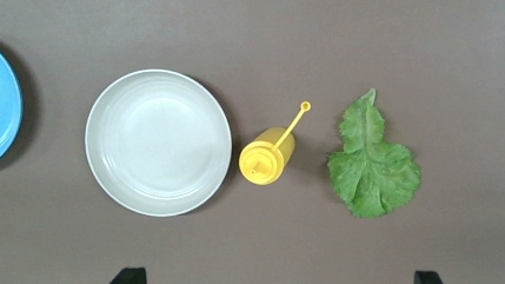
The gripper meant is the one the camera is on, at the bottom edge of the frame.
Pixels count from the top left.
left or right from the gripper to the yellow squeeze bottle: left
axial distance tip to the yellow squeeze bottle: 31 centimetres
